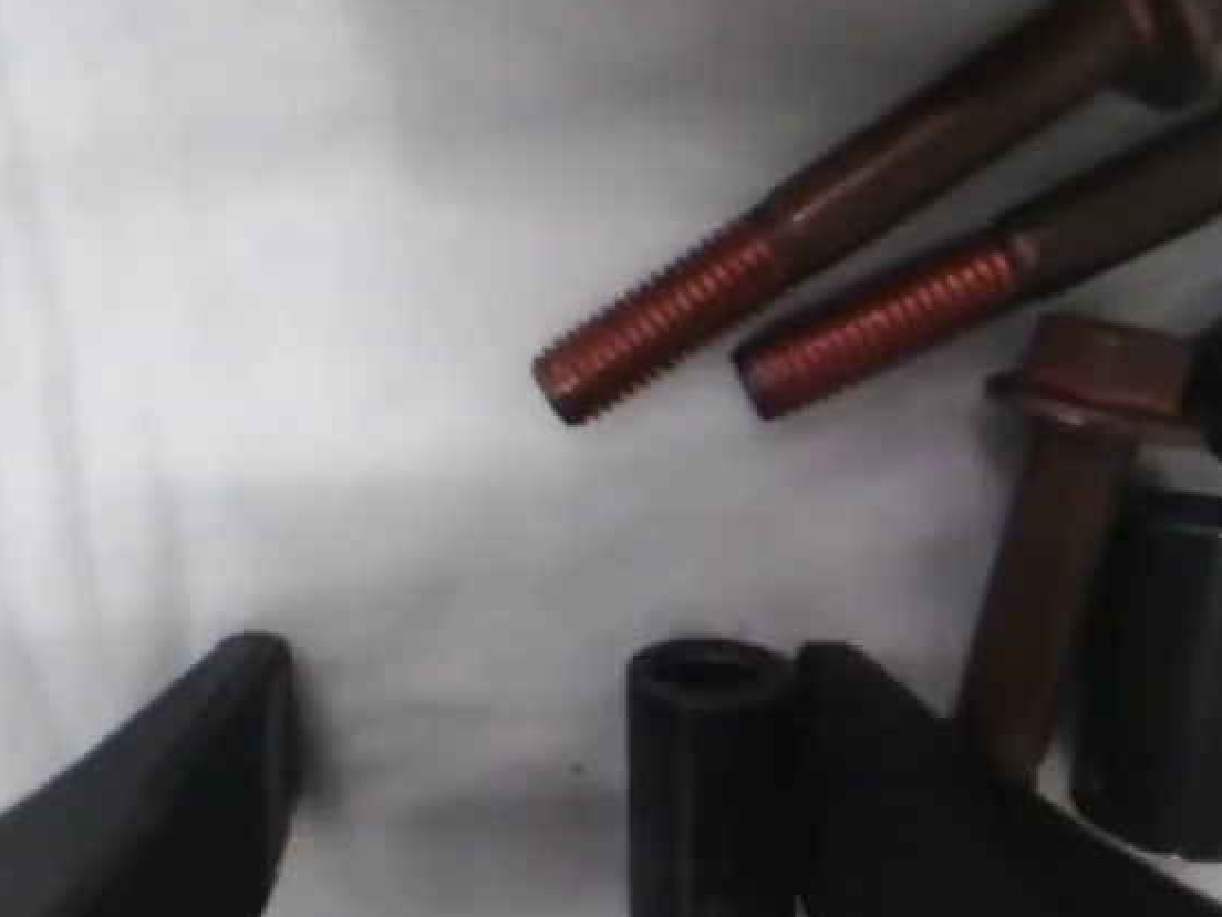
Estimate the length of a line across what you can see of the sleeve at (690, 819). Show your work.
Real span ≈ 1.7 cm
Opposite edges: (627, 819), (786, 819)
Span in the image = 786 − 627 = 159 px
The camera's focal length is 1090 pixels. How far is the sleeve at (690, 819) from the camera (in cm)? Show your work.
Depth = focal length × real span ÷ span in the image = 1090 × 1.7 ÷ 159 = 11.7 cm
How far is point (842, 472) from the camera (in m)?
0.120
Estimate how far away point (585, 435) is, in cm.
12.0
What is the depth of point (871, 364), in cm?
10.8
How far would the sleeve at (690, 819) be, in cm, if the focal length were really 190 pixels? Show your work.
Depth = focal length × real span ÷ span in the image = 190 × 1.7 ÷ 159 = 2.0 cm
